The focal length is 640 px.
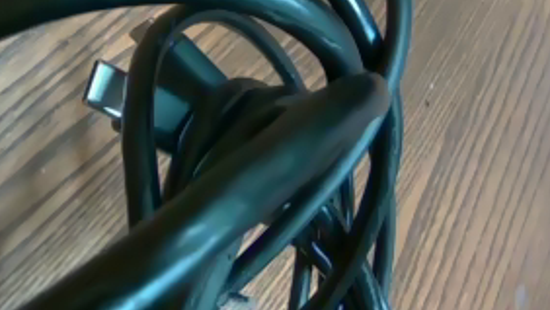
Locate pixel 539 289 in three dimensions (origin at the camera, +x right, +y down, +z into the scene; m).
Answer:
(0.134, 0.069, 0.360)

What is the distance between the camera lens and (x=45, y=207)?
175 mm

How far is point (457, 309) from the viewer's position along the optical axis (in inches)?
12.18

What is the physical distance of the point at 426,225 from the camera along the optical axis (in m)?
0.30

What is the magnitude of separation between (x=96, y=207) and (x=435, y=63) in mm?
196

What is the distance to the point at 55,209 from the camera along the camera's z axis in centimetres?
17.7

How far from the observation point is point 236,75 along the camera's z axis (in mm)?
230

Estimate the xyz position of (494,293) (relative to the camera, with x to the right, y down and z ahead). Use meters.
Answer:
(0.103, 0.066, 0.331)

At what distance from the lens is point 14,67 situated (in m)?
0.17

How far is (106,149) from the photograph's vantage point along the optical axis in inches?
7.51

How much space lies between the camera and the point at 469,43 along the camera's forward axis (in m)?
0.34

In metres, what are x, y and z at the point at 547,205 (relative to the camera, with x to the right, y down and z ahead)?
(0.147, 0.027, 0.378)

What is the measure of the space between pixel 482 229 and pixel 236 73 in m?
0.17

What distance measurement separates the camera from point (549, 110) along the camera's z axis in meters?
0.40

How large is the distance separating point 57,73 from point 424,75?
0.19 meters
